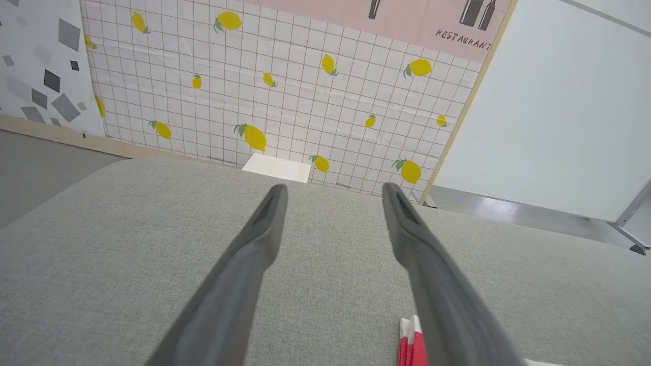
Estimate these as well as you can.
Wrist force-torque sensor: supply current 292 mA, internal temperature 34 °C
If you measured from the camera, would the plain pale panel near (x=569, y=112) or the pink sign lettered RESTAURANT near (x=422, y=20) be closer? the pink sign lettered RESTAURANT
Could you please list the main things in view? Gripper fingers, grey surface, lemon-patterned backdrop, white panel, red and white object
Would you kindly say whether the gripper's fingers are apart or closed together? Apart, with a gap between them
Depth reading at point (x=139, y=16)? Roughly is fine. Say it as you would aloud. seventy-three centimetres
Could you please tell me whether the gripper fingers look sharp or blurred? The gripper fingers look blurred.
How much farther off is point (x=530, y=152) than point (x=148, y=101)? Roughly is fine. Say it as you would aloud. twenty-one centimetres
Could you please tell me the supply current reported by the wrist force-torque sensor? The wrist force-torque sensor reports a supply current of 292 mA.
